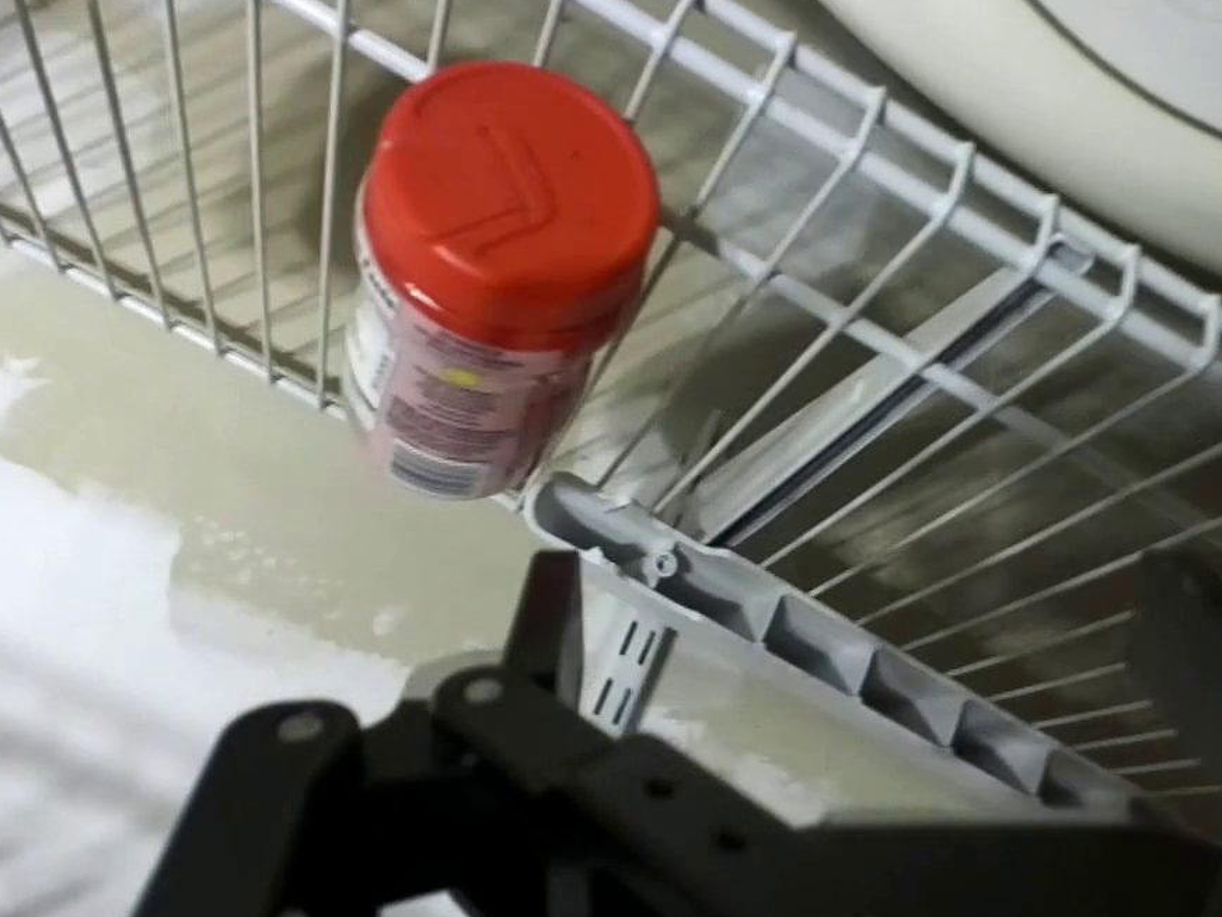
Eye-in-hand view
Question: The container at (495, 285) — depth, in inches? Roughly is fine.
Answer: 9 inches.

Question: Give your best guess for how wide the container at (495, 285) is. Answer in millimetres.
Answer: 64 millimetres.

